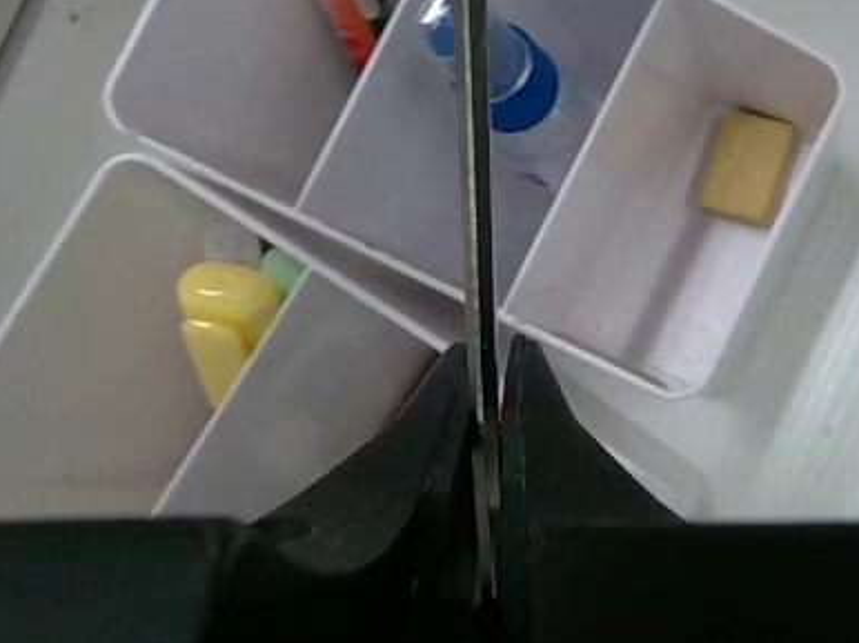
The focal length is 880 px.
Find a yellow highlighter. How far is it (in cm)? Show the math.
Position in the image: (230, 303)
Edges: (181, 305), (251, 348)
Span in pixels = √((251 − 181)² + (348 − 305)²) = 82 px
Real span ≈ 1.8 cm
Distance from the camera = focal length × real span / span in pixels = 880 × 1.8 / 82 = 19.3 cm
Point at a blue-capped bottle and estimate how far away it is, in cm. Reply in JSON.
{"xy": [541, 114], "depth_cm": 21.1}
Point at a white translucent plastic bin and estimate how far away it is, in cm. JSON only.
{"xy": [237, 81], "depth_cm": 23.2}
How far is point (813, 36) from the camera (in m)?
0.293
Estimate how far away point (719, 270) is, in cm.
28.4
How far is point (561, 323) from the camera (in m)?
0.249
